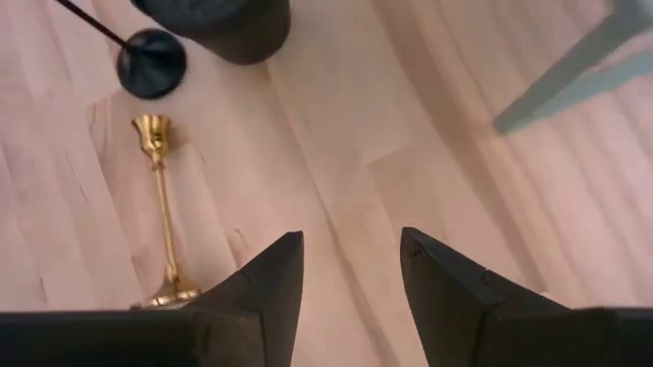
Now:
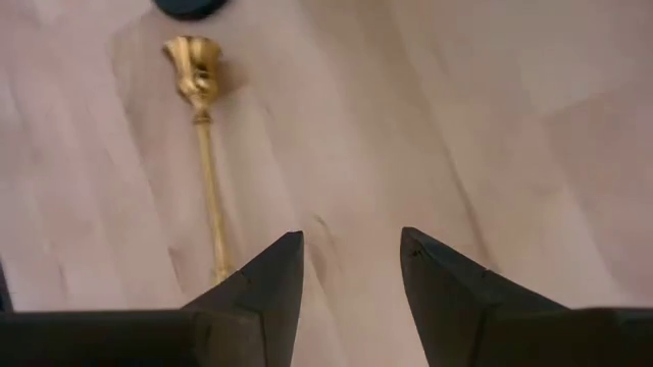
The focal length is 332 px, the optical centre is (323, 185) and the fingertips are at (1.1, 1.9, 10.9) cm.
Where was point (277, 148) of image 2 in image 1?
[210, 184]
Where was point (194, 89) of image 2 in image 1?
[152, 147]
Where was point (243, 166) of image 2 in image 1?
[186, 197]
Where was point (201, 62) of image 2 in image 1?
[157, 131]
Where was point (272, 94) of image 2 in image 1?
[207, 148]
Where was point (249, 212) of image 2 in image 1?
[191, 229]
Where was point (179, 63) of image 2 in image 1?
[142, 132]
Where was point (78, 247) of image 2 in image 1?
[56, 261]
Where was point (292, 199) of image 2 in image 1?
[220, 218]
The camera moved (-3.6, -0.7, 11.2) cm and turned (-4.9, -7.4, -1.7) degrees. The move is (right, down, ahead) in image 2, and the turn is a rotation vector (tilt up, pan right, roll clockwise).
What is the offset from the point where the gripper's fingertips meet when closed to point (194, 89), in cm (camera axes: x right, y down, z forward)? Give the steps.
Match in image 1: (152, 147)
Lens distortion: small
Corrected for the turn = (152, 147) rotated by (4.9, 7.4, 1.7) degrees = (203, 117)
Parallax in y = 117 - 89 = 28 px
Pixels from centre = 117 - 185 = -68 px
Depth = (focal length * move down - pixels from centre * move ahead) / parallax = (332 * (-0.7) - (-68) * 11.2) / 28 = (-232.4 - (-761.6)) / 28 = 529.2 / 28 = 18.9 cm
Right of the camera = (x - centre x) * depth / focal length = (194 - 323) * 18.9 / 332 = -7.3 cm
Down from the camera = (y - centre y) * depth / focal length = (89 - 185) * 18.9 / 332 = -5.5 cm
Offset = (right, down, depth) - fingertips = (-7.3, -5.5, 18.9) - (1.1, 1.9, 10.9) = (-8.4, -7.4, 8.0) cm
Between the fingers? no
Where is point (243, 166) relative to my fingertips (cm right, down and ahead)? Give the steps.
Match in image 1: (186, 197)
Lens distortion: small
Corrected for the turn = (186, 197) rotated by (4.9, 7.4, 1.7) degrees = (234, 165)
Parallax in x = 234 - 243 = -9 px, too small to triangulate
Depth by eye: about 20.9 cm
Right of the camera = (x - centre x) * depth / focal length = (243 - 323) * 20.9 / 332 = -5.0 cm
Down from the camera = (y - centre y) * depth / focal length = (166 - 185) * 20.9 / 332 = -1.2 cm
Offset = (right, down, depth) - fingertips = (-5.0, -1.2, 20.9) - (1.1, 1.9, 10.9) = (-6.1, -3.1, 10.0) cm
Between the fingers? no
